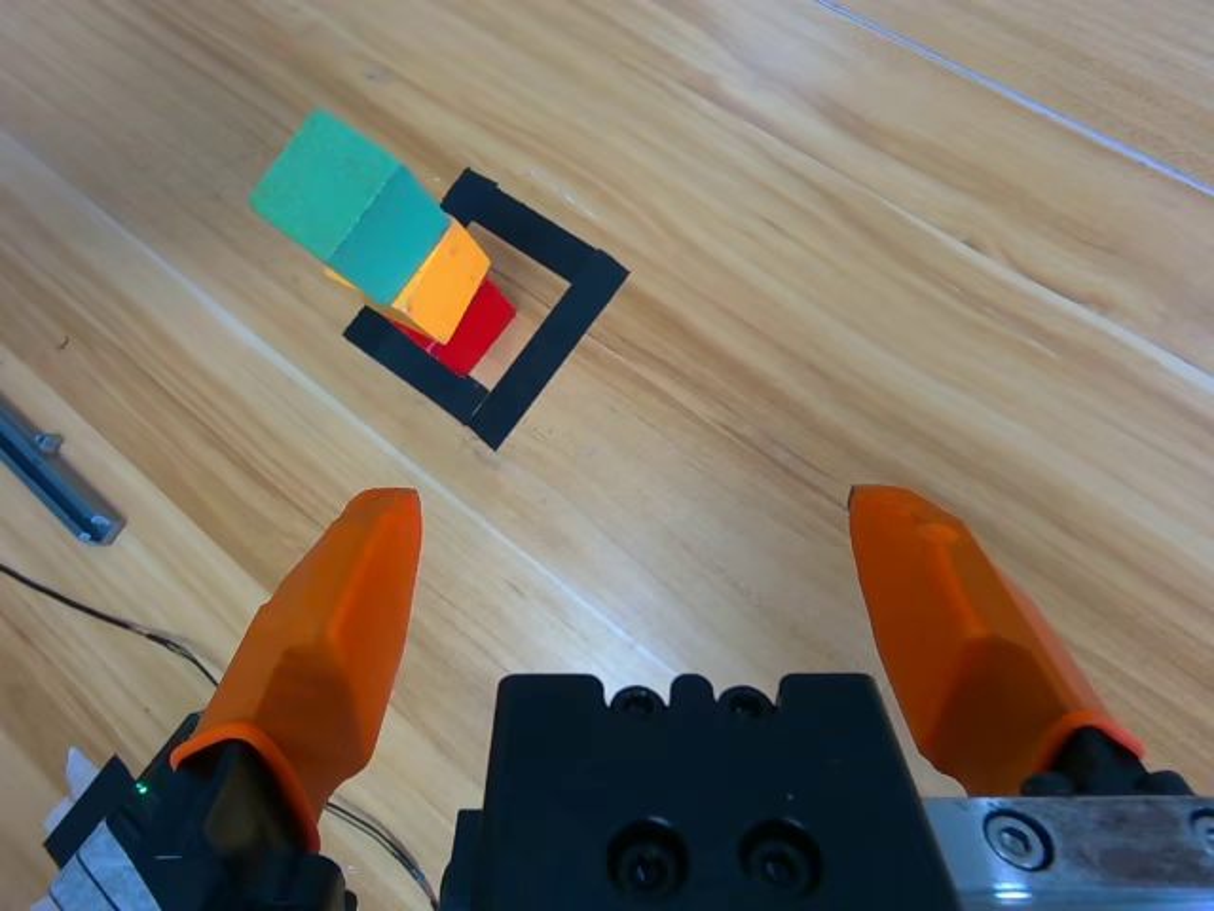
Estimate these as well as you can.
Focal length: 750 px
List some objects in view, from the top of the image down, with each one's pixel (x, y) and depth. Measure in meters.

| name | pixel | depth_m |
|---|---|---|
| green cube | [331, 173] | 0.237 |
| black tape square | [592, 276] | 0.344 |
| red cube | [486, 317] | 0.330 |
| gray metal rail | [1051, 853] | 0.071 |

